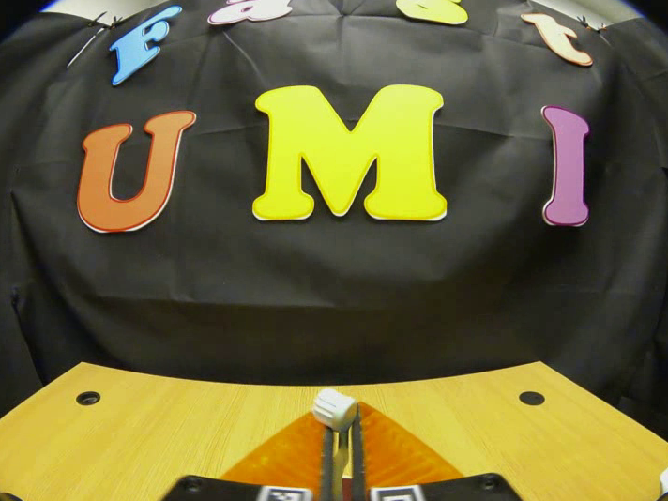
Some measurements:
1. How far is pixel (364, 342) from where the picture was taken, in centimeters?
approx. 50.3 centimeters
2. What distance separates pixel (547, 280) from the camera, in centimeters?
approx. 49.9 centimeters
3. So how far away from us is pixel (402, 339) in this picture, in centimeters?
approx. 50.5 centimeters
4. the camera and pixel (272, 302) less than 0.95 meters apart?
yes
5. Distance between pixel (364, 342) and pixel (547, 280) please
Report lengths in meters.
approx. 0.403 meters
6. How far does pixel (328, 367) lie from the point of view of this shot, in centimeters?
approx. 50.9 centimeters
